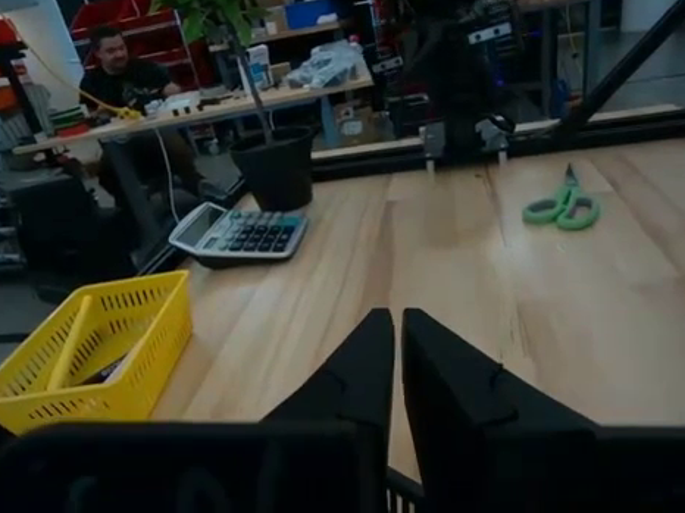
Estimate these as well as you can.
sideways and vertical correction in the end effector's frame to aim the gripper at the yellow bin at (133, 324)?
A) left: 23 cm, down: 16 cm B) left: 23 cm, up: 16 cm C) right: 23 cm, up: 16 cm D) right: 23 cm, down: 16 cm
A)
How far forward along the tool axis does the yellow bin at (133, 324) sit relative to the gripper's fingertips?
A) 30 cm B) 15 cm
A)
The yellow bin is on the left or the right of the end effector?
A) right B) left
B)
